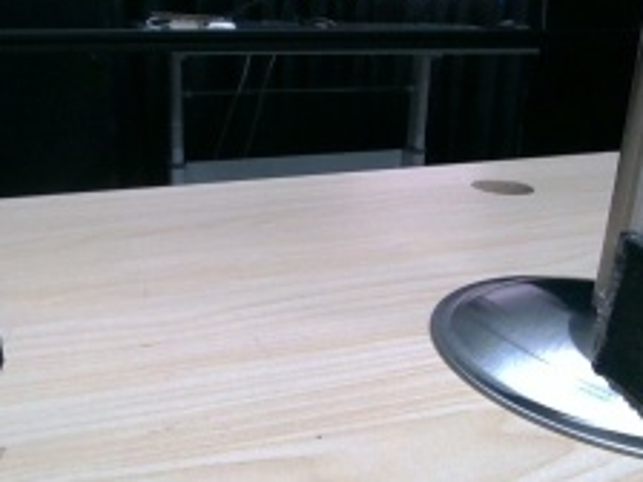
**Question:** Depth reading at the spot at column 357, row 319? (Unit: inches)
**Answer:** 11.9 inches

**Question:** The spot at column 578, row 271 or the spot at column 144, row 90, which one's closer?
**Answer:** The spot at column 578, row 271

**Question:** Looking from the camera, how much further away is the spot at column 541, row 47 than the spot at column 61, row 385? (Unit: inches)
**Answer:** 42.2 inches

**Question:** how about the spot at column 432, row 337, is it farther than 20 inches from the camera
Write 1 for yes and 0 for no.
**Answer:** 0

**Question:** Is it more than 40 inches from the camera to the spot at column 492, row 147? Write 1 for yes and 0 for no.
**Answer:** 1

**Question:** If you stretched a string from the spot at column 357, row 319 straight to the spot at column 541, row 47, how long would it be? (Unit: inches)
**Answer:** 46.1 inches

**Question:** The spot at column 492, row 147 and the spot at column 61, row 385: distance? (Unit: inches)
**Answer:** 61.7 inches

**Question:** Please compute the straight-line distance between the spot at column 578, row 271 and the spot at column 144, row 90. (Unit: inches)
**Answer:** 50.1 inches

